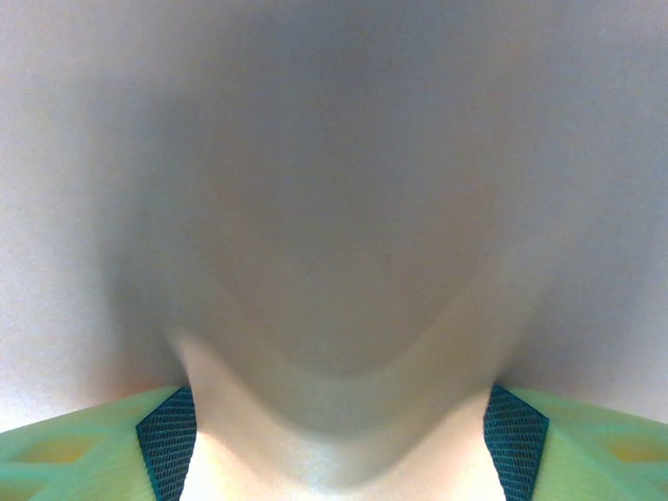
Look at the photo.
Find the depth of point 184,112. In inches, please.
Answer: 2.8 in
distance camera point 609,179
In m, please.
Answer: 0.073 m
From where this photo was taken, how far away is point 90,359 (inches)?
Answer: 3.5 in
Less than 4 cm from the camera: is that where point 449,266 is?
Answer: No
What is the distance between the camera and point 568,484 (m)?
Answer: 0.062 m
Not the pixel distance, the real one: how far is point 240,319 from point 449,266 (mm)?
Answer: 43 mm
